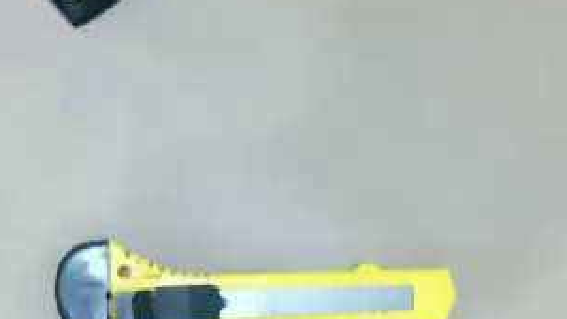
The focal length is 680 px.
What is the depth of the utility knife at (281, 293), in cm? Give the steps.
Physical size ≈ 15.3 cm
Edge pixels: (55, 293), (454, 293)
Apparent size = 454 − 55 = 399 px
Depth = focal length × physical size ÷ apparent size = 680 × 15.3 ÷ 399 = 26.1 cm
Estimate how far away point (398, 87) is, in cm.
26.7
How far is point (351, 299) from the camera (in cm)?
25.4
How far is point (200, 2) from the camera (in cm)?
26.1
